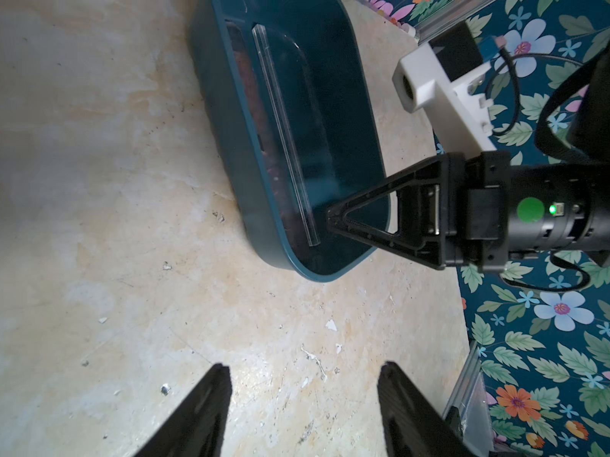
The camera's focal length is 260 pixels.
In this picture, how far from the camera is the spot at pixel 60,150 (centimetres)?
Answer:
15.5 centimetres
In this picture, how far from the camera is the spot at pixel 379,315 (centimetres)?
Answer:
37.4 centimetres
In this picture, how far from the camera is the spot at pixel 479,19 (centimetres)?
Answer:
54.0 centimetres
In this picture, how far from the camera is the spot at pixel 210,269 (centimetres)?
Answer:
20.9 centimetres
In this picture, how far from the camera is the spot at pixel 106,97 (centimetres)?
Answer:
17.3 centimetres
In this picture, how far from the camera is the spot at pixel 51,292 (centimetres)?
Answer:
14.7 centimetres
